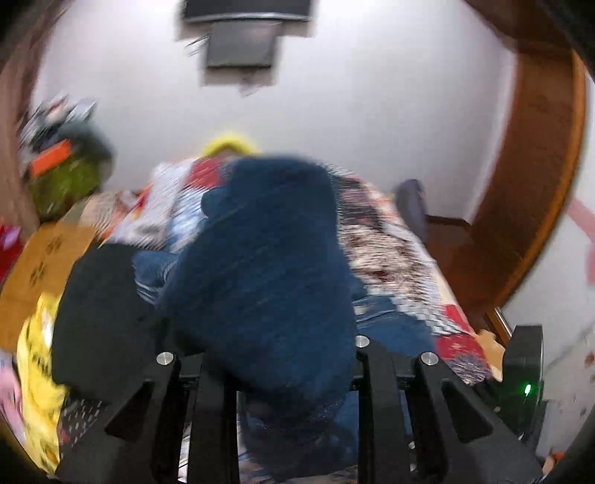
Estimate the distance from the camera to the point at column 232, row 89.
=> That's 1036 mm.
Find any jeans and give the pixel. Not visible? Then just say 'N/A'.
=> column 268, row 268
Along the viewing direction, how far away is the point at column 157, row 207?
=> Roughly 431 mm.
